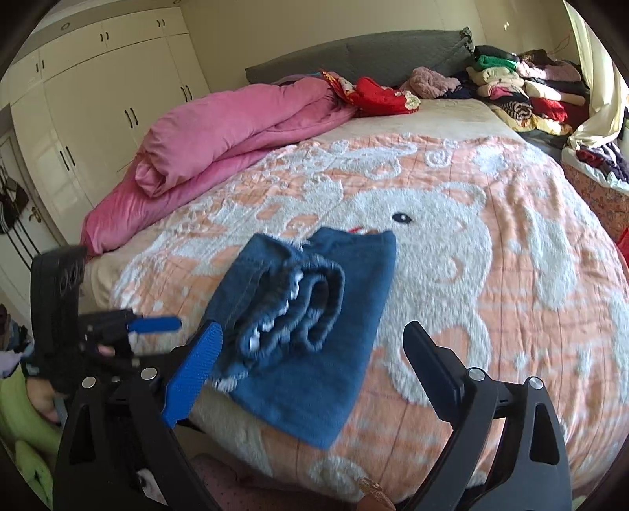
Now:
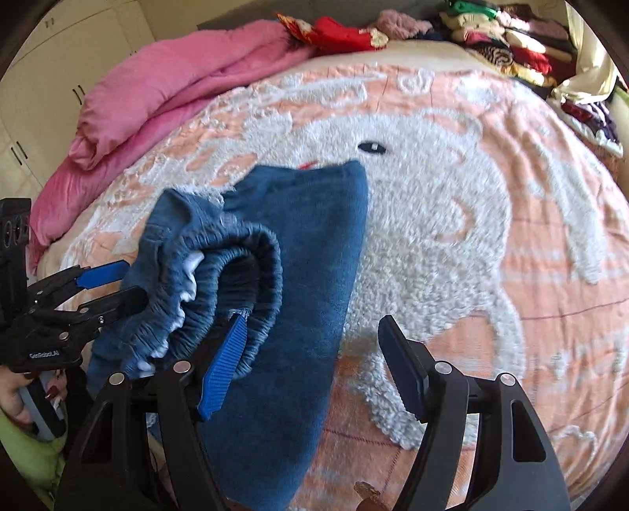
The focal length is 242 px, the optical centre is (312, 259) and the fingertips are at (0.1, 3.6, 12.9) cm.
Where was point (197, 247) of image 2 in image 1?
[304, 268]
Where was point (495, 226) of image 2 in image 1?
[477, 274]
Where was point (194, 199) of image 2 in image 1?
[285, 244]
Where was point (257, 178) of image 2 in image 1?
[324, 237]
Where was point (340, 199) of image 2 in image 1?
[379, 257]
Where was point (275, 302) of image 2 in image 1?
[338, 309]
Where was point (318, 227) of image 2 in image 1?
[365, 273]
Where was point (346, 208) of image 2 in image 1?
[382, 263]
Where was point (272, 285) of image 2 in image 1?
[337, 299]
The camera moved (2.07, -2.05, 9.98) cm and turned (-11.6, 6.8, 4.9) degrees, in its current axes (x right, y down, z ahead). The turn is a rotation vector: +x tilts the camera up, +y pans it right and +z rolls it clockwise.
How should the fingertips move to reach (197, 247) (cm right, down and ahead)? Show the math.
Match in image 1: (304, 268)
Lens distortion: too large to triangulate
Depth ≈ 11.4 cm
Right of the camera ≈ -5.8 cm
Down from the camera ≈ -0.6 cm
Offset = (right, down, depth) - fingertips = (-5.8, -0.6, 11.4) - (0.1, 3.6, 12.9) = (-5.9, -4.2, -1.5) cm
If I closed now, would that point be between the fingertips? no
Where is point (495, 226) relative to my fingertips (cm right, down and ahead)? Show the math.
Match in image 1: (477, 274)
Lens distortion: noticeable, but triangulation still works here
Without the rotation = (477, 274) rotated by (11.6, -6.8, -4.9) degrees = (438, 213)
Shift in x = 438 - 495 = -57 px
Pixels from centre = 438 - 312 = 126 px
Depth = (focal length · move right - pixels from centre · move ahead) / shift = (242 · 2.07 - 126 · 9.98) / (-57) = (500.94 - 1257.48) / (-57) = -756.54 / (-57) = 13.3 cm
Right of the camera ≈ 12.9 cm
Down from the camera ≈ -2.3 cm
Offset = (right, down, depth) - fingertips = (12.9, -2.3, 13.3) - (0.1, 3.6, 12.9) = (12.8, -5.9, 0.4) cm
If I closed now, would that point be between the fingertips? no
